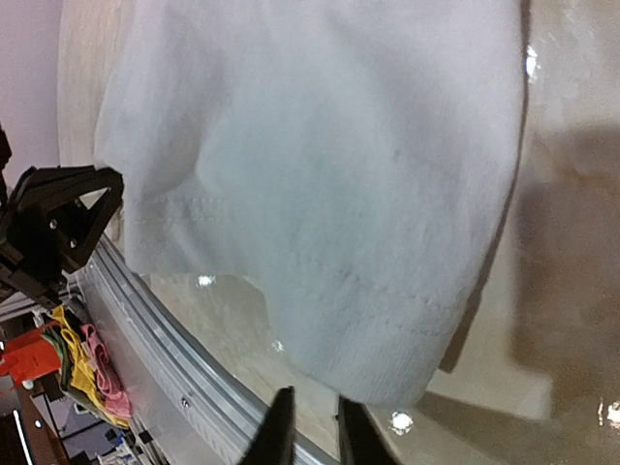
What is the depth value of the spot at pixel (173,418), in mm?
Estimated at 308 mm.

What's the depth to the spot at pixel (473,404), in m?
About 0.077 m from the camera.

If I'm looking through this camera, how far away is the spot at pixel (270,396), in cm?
Estimated at 14.8 cm.

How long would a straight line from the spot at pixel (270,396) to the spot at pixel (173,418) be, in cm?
Straight line: 24.5 cm.

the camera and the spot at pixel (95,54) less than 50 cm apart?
Yes

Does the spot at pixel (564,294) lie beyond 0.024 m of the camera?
Yes

